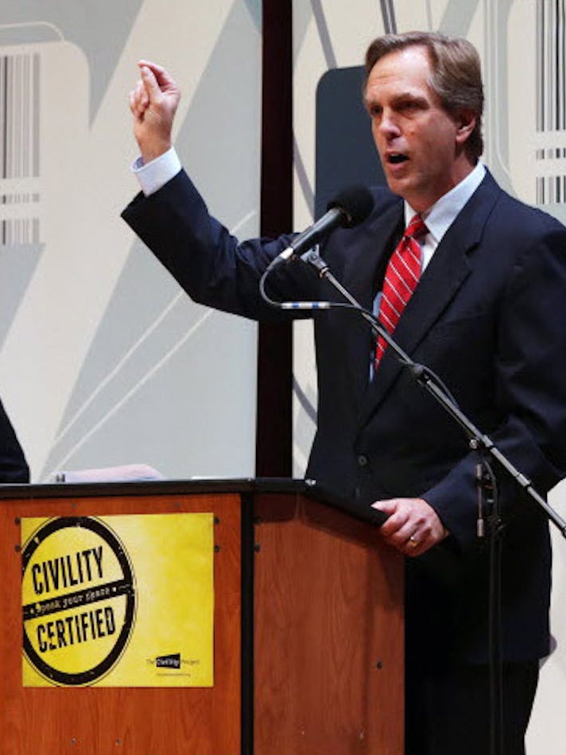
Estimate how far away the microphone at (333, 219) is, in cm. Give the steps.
Edges: (285, 262), (363, 185)
Actual size across the view ≈ 19.8 cm
Apparent size = √((363 − 285)² + (262 − 185)²) = 110 px
Focal length ≈ 3470 px
Distance from the camera = focal length × actual size / apparent size = 3470 × 19.8 / 110 = 624.6 cm
